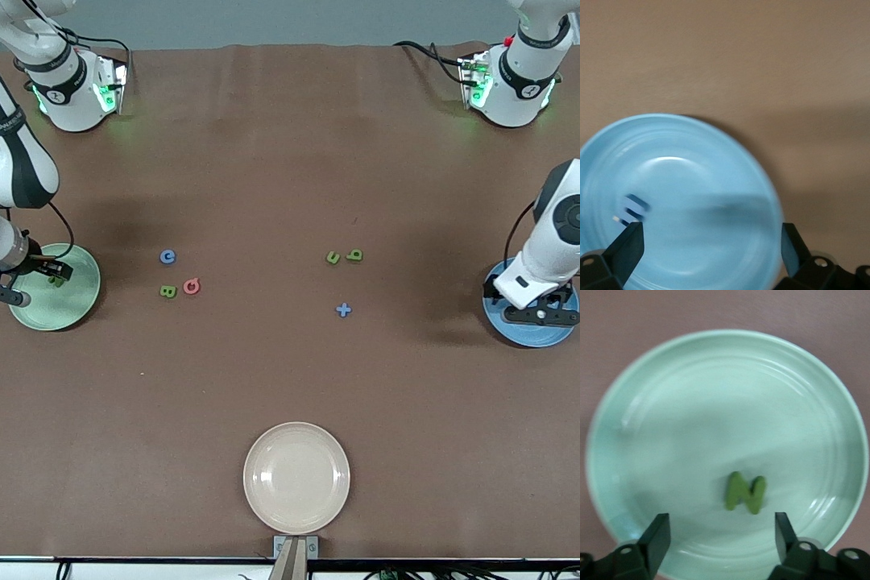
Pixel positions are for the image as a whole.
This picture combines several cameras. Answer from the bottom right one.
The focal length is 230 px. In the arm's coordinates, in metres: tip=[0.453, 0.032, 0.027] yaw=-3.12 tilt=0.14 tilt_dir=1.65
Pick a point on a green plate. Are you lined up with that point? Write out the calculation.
Green plate: at (663, 398)
Where the gripper would land: (723, 500)
Error right in the picture: about -0.041 m
Error up in the picture: about 0.083 m
Picture right, in the arm's axes = (cos(yaw), sin(yaw)) = (cos(-3.12), sin(-3.12)) = (-1.000, -0.022)
Picture up, in the arm's axes = (-sin(yaw), cos(yaw)) = (0.022, -1.000)
Move = error right * picture right + error up * picture up = -0.041 * (-1.000, -0.022) + 0.083 * (0.022, -1.000) = (0.043, -0.082) m
Target = tip + move = (0.453, 0.032) + (0.043, -0.082) = (0.496, -0.050) m
Distance to move = sqrt(0.043^2 + (-0.082)^2) = 0.093 m
Lined up (within 0.02 m)? 0.093 >= 0.02, so no
